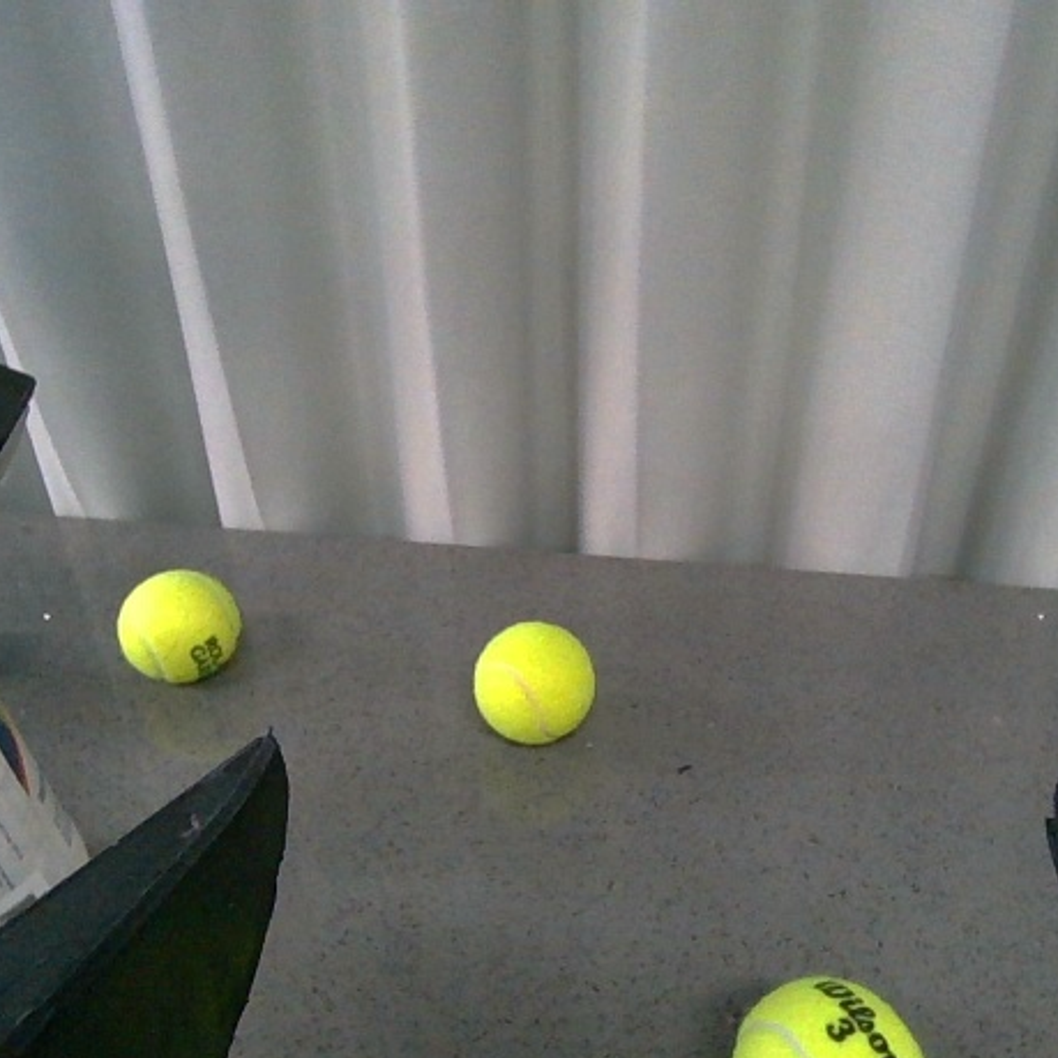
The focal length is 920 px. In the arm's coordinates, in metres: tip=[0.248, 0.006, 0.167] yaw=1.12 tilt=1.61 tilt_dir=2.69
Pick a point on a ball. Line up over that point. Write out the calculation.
Ball: at (830, 1047)
Where the gripper would land: below the picture
Gap right in the picture ~ 0.071 m
Gap up in the picture ~ 0.119 m
Picture right, in the arm's axes = (cos(yaw), sin(yaw)) = (cos(1.12), sin(1.12)) = (0.436, 0.900)
Picture up, in the arm's axes = (-sin(yaw), cos(yaw)) = (-0.900, 0.436)
Move = gap right * picture right + gap up * picture up = 0.071 * (0.436, 0.900) + 0.119 * (-0.900, 0.436) = (-0.076, 0.116) m
Target = tip + move = (0.248, 0.006) + (-0.076, 0.116) = (0.172, 0.122) m
Length of the move = sqrt((-0.076)**2 + 0.116**2) = 0.139 m
Lined up to begin with (within 0.02 m)? 0.139 >= 0.02, so no
